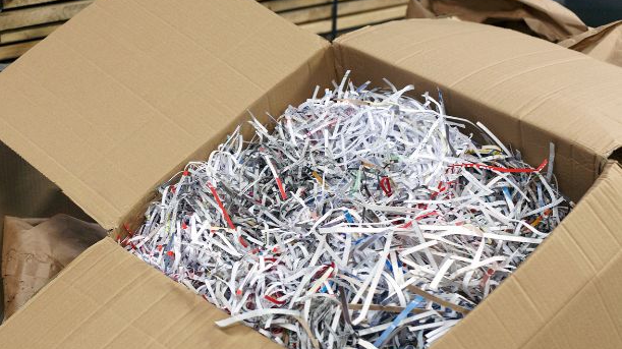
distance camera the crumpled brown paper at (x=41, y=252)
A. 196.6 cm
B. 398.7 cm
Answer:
A
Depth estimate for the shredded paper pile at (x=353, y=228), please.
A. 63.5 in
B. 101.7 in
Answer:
A
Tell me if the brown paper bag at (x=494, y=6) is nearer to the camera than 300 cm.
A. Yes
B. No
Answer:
A
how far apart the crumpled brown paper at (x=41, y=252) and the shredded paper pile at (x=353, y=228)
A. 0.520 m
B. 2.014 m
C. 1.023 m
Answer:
A
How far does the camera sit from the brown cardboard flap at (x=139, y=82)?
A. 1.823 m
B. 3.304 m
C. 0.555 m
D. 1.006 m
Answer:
A
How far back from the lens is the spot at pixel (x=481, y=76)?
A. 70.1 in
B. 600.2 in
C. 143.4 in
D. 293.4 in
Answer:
A
